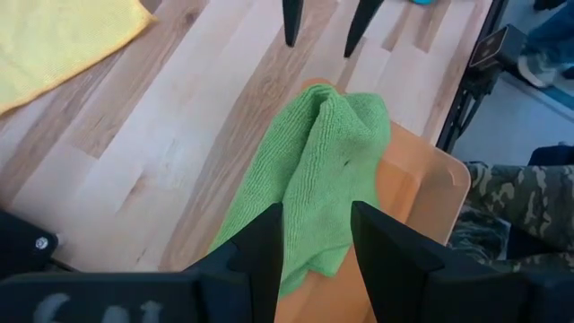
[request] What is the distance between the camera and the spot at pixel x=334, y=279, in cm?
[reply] about 30cm
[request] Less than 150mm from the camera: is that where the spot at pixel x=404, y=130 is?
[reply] no
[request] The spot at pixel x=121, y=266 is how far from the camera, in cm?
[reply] about 28cm
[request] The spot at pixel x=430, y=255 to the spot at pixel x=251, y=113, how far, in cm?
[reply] about 28cm
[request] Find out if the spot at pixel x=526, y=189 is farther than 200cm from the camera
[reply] no
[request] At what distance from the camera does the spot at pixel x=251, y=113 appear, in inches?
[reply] about 13in
